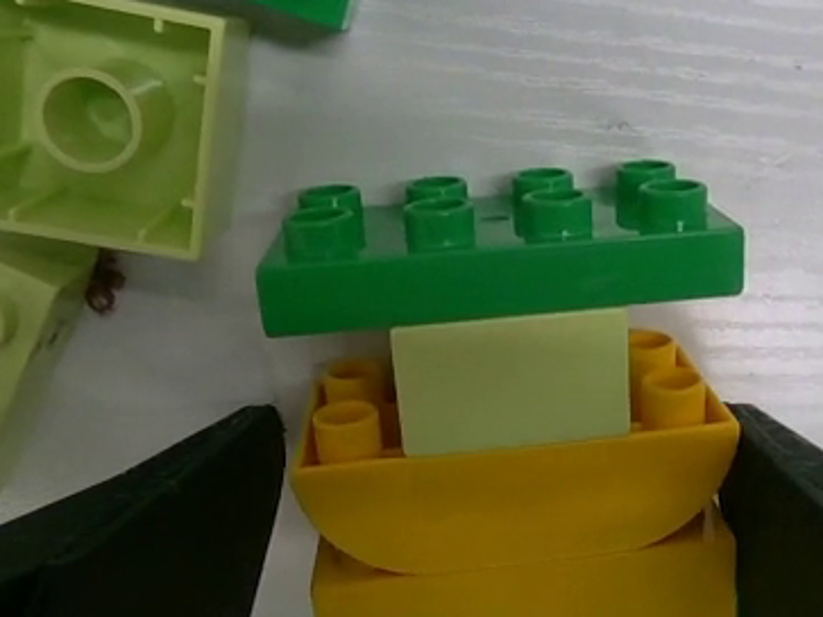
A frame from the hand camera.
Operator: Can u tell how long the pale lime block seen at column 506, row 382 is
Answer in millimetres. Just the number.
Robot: 31
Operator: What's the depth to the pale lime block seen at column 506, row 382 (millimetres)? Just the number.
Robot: 118
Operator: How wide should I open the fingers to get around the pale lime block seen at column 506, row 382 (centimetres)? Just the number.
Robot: 1.8
